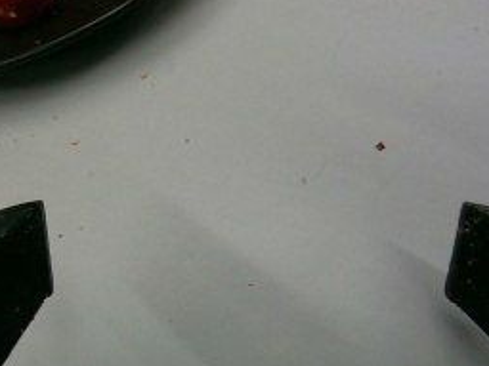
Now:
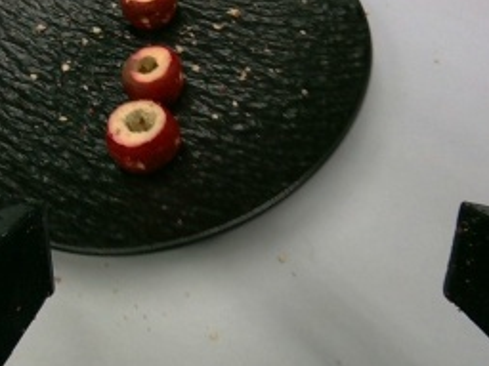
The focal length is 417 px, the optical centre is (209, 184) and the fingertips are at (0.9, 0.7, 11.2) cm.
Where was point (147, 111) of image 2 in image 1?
out of view
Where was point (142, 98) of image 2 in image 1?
out of view
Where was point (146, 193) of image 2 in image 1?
[19, 38]
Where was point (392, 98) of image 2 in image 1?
out of view
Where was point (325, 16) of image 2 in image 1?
out of view
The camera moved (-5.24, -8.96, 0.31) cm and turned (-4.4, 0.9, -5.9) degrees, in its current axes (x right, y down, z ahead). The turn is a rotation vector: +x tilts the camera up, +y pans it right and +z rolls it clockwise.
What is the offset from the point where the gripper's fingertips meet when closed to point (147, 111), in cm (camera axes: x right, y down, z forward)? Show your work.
In image 1: out of view, so can't triangulate
Depth by eye: about 17.2 cm
Right of the camera = (x - centre x) * depth / focal length = (147 - 209) * 17.2 / 417 = -2.6 cm
Down from the camera = (y - centre y) * depth / focal length = (111 - 184) * 17.2 / 417 = -3.0 cm
Offset = (right, down, depth) - fingertips = (-2.6, -3.0, 17.2) - (0.9, 0.7, 11.2) = (-3.5, -3.7, 6.0) cm
If I closed now, would that point be between the fingertips? no
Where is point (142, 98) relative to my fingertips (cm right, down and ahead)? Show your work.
In image 1: out of view, so can't triangulate
Depth by eye: about 18.8 cm
Right of the camera = (x - centre x) * depth / focal length = (142 - 209) * 18.8 / 417 = -3.0 cm
Down from the camera = (y - centre y) * depth / focal length = (98 - 184) * 18.8 / 417 = -3.9 cm
Offset = (right, down, depth) - fingertips = (-3.0, -3.9, 18.8) - (0.9, 0.7, 11.2) = (-3.9, -4.6, 7.6) cm
If I closed now, would that point be between the fingertips? no
